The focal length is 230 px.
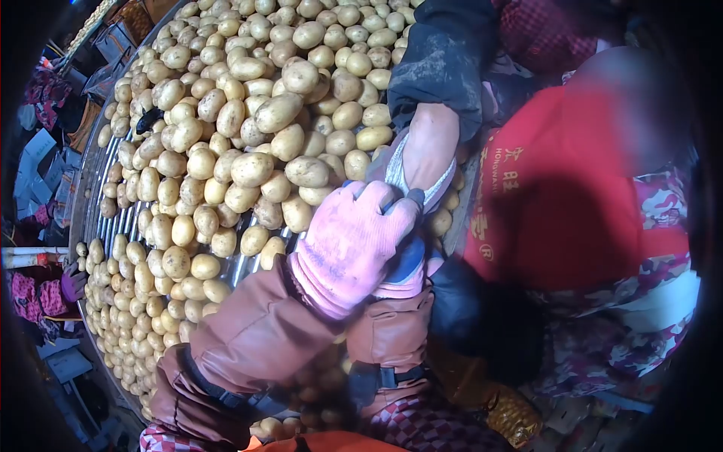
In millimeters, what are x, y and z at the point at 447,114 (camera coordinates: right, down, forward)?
(94, -103, 201)

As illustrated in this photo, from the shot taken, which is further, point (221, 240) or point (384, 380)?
point (221, 240)

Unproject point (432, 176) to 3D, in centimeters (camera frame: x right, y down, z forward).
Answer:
(7.9, -4.2, 22.1)

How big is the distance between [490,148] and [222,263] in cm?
50.1

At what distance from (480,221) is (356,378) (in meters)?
0.280

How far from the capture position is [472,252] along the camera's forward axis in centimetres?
33.9

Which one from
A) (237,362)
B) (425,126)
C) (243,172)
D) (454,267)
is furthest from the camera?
(454,267)

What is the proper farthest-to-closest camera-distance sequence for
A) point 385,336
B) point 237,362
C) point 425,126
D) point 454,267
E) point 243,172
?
point 454,267, point 243,172, point 385,336, point 425,126, point 237,362

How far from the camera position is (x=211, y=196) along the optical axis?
12.59 inches

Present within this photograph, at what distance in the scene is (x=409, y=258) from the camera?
244 millimetres

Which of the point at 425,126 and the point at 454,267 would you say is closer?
the point at 425,126

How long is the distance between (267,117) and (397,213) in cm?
22.1

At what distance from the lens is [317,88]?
12.93 inches

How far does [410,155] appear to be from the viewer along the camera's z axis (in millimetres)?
220

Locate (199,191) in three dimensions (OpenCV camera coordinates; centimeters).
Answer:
(-24.9, -4.3, 31.3)

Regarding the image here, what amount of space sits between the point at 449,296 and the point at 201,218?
0.378 meters

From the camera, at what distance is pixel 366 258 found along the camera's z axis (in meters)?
0.170

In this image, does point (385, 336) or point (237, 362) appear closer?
point (237, 362)

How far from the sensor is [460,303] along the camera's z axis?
0.916 ft

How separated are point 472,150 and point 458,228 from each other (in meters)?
0.155

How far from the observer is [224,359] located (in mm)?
157

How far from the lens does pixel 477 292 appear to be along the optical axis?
279 mm

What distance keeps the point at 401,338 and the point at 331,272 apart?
14.8 cm
